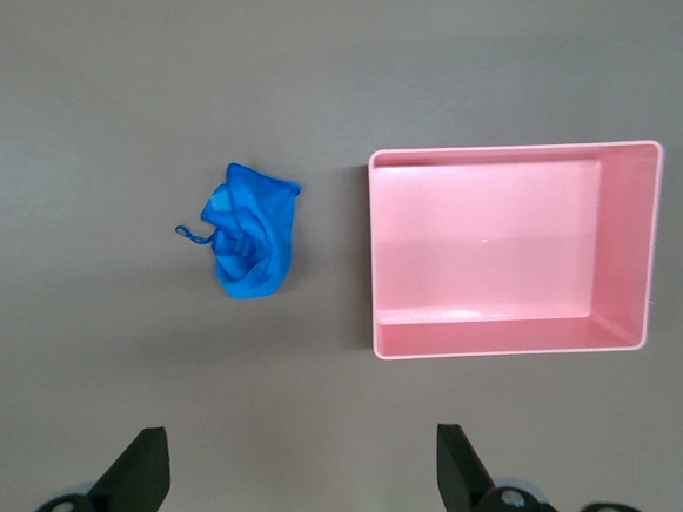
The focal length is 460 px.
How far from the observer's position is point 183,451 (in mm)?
660

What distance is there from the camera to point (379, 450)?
0.66 meters

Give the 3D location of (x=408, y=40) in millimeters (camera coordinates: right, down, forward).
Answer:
(83, -269, 573)

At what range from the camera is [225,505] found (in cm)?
67.5

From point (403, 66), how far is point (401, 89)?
0.03 metres

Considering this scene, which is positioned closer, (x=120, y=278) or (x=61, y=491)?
(x=120, y=278)

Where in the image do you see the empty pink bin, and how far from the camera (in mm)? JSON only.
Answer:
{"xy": [513, 249], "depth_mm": 616}

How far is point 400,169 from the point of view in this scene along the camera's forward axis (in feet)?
1.97

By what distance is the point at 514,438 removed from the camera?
660 millimetres

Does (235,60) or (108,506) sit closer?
(108,506)

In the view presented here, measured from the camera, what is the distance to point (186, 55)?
57.3 cm

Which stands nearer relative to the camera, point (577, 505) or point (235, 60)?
point (235, 60)

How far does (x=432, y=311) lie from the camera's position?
63.0 centimetres

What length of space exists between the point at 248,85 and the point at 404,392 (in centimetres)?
46.8

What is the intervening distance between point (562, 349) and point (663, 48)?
39.6 centimetres

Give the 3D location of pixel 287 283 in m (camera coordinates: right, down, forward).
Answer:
(-0.075, 0.038, 0.624)

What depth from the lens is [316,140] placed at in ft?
1.95

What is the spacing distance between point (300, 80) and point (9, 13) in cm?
37.0
